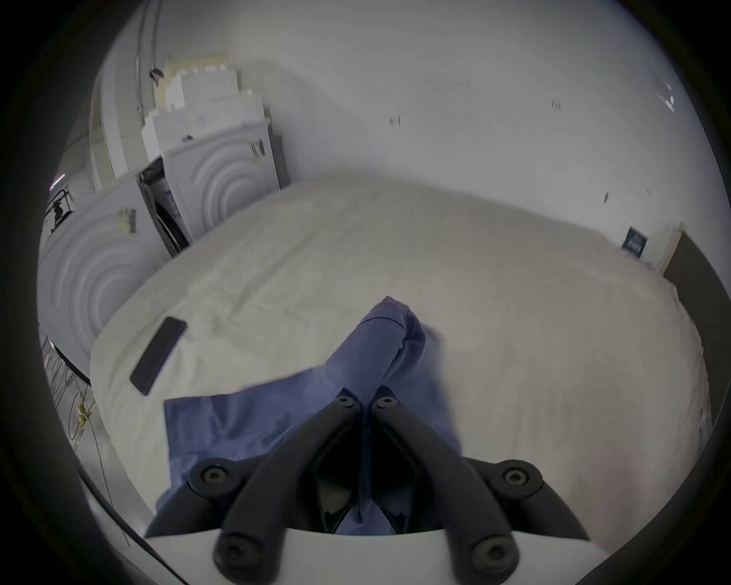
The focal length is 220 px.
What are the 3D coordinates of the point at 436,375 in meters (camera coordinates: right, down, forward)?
(0.086, 0.101, 0.246)

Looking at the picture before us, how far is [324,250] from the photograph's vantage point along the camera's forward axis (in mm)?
443

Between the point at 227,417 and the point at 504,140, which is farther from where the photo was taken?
the point at 504,140

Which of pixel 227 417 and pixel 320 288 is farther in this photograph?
pixel 320 288

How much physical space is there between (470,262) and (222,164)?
0.949 metres

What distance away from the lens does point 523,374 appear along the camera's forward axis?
228 millimetres

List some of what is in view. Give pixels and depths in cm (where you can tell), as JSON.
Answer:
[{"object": "shirt", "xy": [276, 421], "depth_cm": 20.1}, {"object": "dark phone", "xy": [159, 354]}]

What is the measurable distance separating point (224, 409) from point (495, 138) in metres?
1.084

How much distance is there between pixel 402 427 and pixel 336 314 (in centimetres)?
25.7

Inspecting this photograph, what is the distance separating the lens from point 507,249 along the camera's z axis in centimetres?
43.6

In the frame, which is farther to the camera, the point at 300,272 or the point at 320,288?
the point at 300,272

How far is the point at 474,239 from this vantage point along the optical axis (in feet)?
1.517

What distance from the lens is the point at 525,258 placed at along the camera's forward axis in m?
0.410

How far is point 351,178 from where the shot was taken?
862 millimetres

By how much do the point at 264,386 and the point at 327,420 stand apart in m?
0.204

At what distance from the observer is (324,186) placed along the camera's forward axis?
786 mm

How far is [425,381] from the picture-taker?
0.784 feet

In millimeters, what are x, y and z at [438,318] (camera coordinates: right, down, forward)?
(106, 37, 306)
